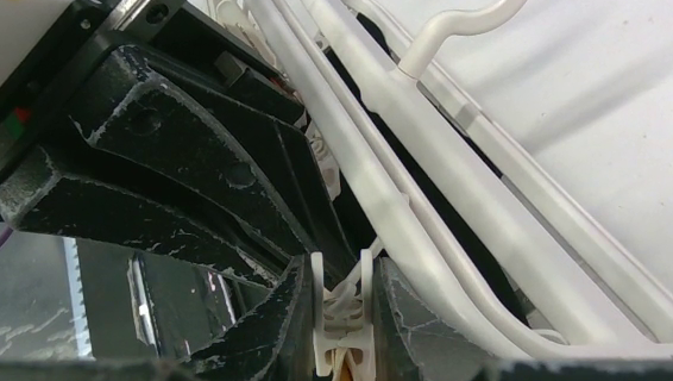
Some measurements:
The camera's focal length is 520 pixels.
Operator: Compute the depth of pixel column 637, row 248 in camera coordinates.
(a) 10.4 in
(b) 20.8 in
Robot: a
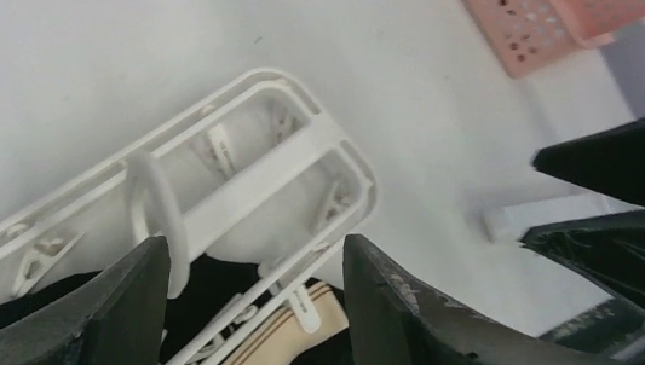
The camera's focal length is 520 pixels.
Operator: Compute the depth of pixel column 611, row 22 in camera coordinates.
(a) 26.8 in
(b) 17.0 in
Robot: a
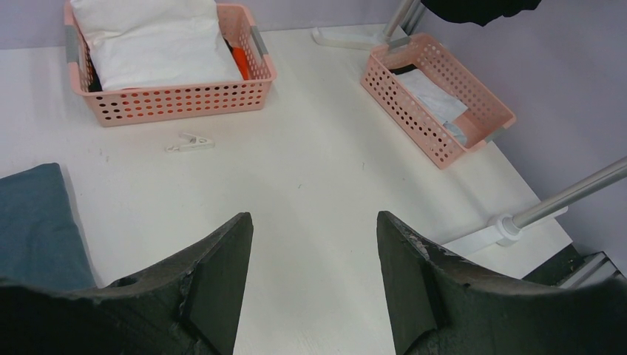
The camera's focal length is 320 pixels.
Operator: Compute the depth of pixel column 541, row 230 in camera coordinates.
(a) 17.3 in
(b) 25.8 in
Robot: b
